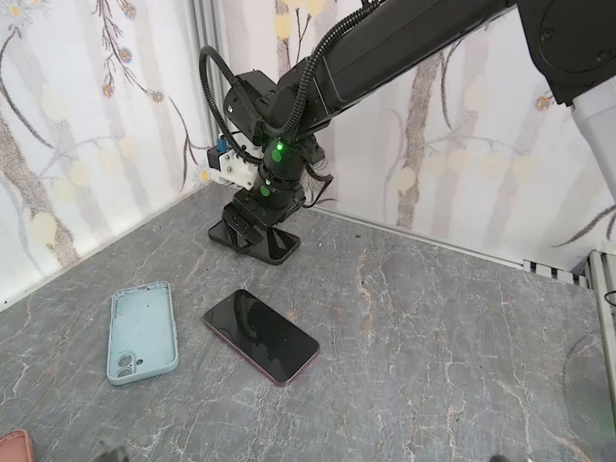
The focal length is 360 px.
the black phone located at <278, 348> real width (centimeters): 6.8
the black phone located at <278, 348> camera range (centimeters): 42.2
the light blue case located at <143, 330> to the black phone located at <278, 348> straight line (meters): 0.174
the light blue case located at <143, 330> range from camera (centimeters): 44.8
